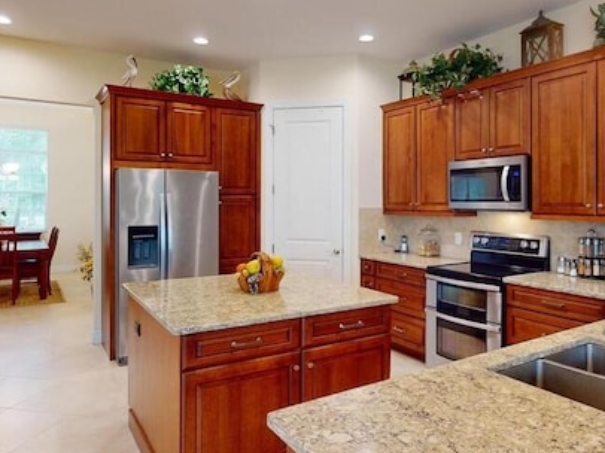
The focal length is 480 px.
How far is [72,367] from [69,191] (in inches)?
238

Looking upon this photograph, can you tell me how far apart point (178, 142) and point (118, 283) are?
4.48 feet

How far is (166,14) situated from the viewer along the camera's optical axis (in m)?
3.75

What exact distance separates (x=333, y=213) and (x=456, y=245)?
4.07ft

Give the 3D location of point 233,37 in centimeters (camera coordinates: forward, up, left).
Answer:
(427, 170, 61)

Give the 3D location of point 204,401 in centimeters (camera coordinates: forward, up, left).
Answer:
(219, -77, 42)

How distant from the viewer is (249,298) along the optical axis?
2.59 m

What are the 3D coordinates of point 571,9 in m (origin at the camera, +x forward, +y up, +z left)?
(3.35, 1.61, -2.00)

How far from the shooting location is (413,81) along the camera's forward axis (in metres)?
4.49

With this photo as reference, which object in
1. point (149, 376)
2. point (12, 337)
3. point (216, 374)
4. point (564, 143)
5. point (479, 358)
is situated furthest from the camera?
point (12, 337)

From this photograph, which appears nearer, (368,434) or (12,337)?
(368,434)

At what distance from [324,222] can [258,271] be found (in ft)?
7.28

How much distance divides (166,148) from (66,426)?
2.36m

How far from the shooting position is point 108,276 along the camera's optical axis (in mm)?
4444

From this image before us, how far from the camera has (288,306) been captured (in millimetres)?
2414

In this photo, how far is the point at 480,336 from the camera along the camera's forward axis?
3444 mm

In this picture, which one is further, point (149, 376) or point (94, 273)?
point (94, 273)

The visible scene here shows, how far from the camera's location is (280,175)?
16.1ft

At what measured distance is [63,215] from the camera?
31.0 ft

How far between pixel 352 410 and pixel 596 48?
114 inches

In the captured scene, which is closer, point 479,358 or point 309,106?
point 479,358

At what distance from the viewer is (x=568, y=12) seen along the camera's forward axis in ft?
11.1

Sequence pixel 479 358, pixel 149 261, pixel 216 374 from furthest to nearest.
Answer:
pixel 149 261 → pixel 216 374 → pixel 479 358
